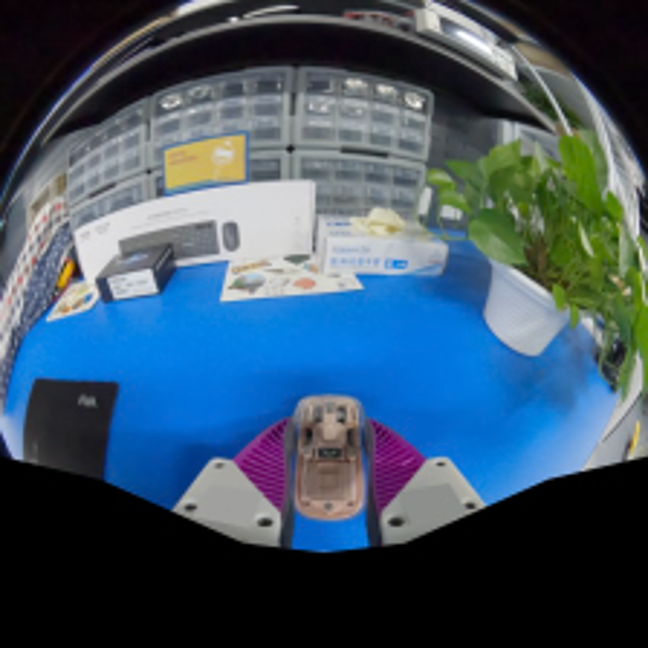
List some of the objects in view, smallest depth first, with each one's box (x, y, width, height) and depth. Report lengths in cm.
1. yellow box: [165, 133, 84, 61]; 31.9 cm
2. small black box: [95, 243, 81, 58]; 32.0 cm
3. white tissue box: [315, 217, 133, 58]; 38.1 cm
4. gray plastic drawer cabinet: [150, 150, 139, 50]; 39.6 cm
5. sticker sheet: [220, 255, 144, 46]; 39.9 cm
6. gray plastic drawer cabinet: [292, 150, 133, 70]; 45.4 cm

